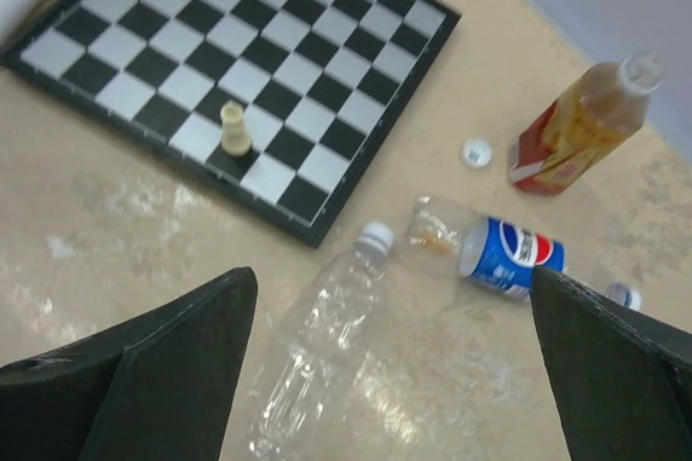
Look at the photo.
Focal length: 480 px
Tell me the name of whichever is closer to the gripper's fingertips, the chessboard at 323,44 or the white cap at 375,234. The white cap.
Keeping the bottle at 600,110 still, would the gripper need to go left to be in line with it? No.
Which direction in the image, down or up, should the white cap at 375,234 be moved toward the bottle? Up.
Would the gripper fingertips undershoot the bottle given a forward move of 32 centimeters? No.
